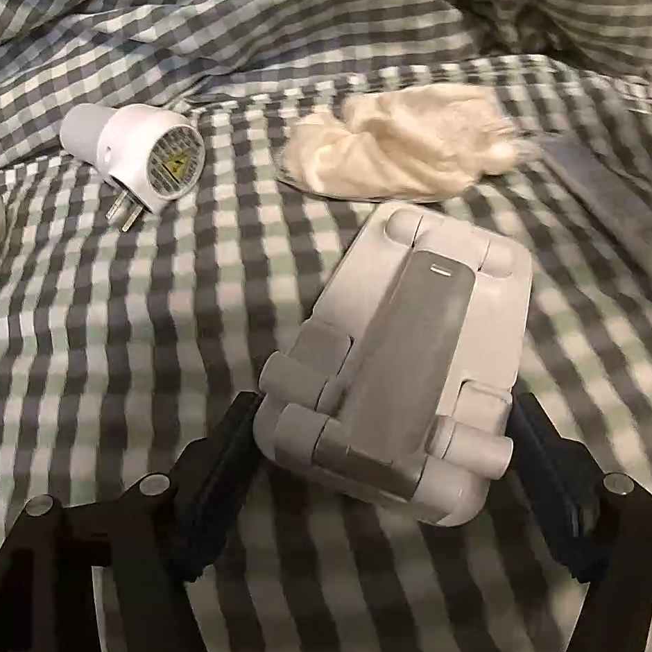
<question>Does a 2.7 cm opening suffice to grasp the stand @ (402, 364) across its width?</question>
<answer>no</answer>
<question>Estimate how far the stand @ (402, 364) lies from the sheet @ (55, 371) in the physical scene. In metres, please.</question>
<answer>0.124 m</answer>
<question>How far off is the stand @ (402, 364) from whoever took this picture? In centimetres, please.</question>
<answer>10.5 cm</answer>
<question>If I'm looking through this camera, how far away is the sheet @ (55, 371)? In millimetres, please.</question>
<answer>118 mm</answer>
